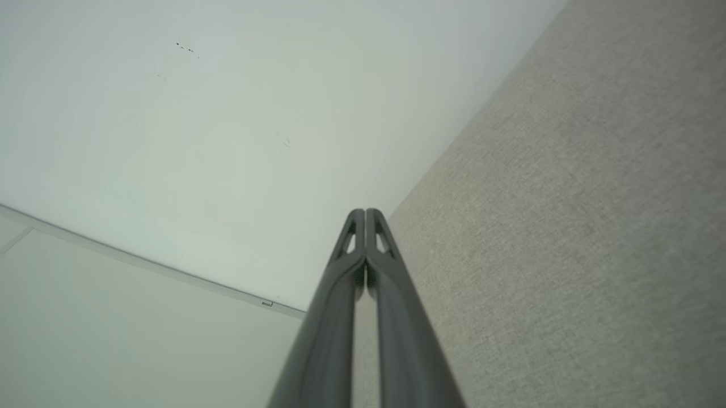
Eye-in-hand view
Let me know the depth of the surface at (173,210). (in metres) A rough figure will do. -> Around 0.79 metres.
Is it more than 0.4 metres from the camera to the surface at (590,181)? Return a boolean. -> False
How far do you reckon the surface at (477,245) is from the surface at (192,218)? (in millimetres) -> Around 815 millimetres.
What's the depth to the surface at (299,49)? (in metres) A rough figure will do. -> Around 0.53 metres.
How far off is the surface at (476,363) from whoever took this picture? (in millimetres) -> Around 204 millimetres.
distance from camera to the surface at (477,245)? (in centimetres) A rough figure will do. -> Around 25 centimetres.
